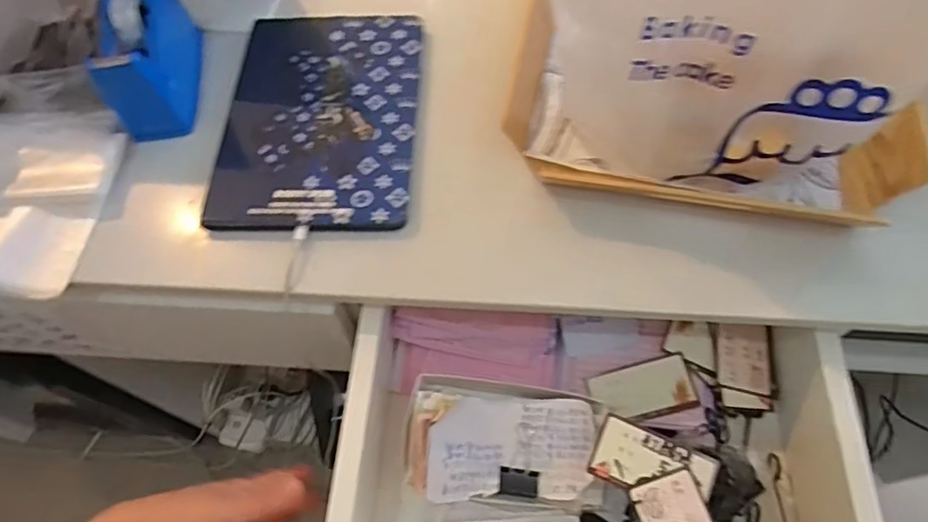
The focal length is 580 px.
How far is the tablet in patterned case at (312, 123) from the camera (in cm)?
53.3
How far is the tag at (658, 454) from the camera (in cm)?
44.3
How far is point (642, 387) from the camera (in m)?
0.516
